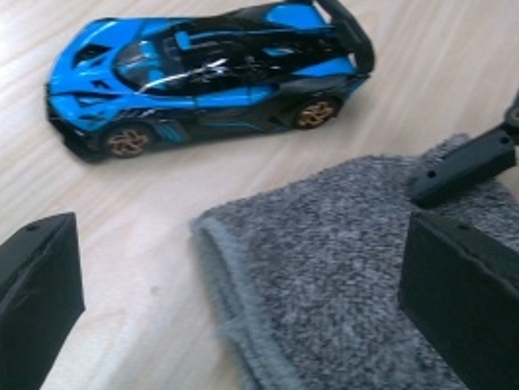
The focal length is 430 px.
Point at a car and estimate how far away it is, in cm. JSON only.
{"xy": [163, 81], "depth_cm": 18.6}
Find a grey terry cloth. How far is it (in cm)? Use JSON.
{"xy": [351, 383], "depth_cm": 13.8}
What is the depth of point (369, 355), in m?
0.14
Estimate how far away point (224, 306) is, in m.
0.16
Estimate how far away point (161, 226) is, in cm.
17.9
